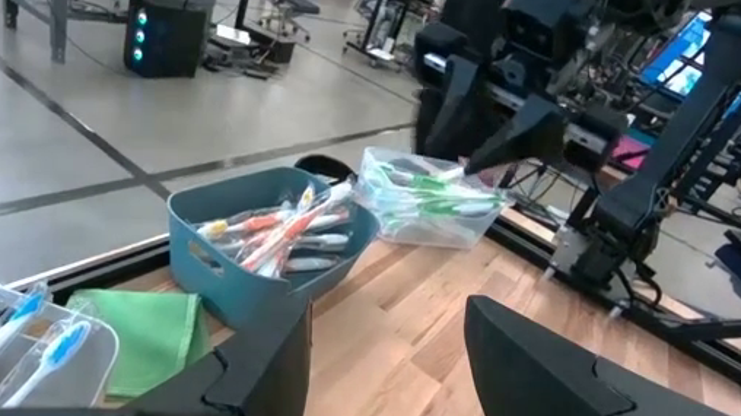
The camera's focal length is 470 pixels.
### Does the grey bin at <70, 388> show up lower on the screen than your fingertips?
yes

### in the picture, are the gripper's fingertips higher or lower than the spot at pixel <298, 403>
higher

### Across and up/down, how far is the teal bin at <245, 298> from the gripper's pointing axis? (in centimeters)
left 9.4 cm, down 12.8 cm

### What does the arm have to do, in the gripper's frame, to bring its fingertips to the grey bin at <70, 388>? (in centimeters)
left 16.3 cm, down 11.3 cm, forward 12.0 cm

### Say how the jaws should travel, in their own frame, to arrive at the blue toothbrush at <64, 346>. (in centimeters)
left 16.8 cm, down 9.2 cm, forward 13.0 cm

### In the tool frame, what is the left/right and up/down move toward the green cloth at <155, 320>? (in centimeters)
left 16.3 cm, down 13.6 cm

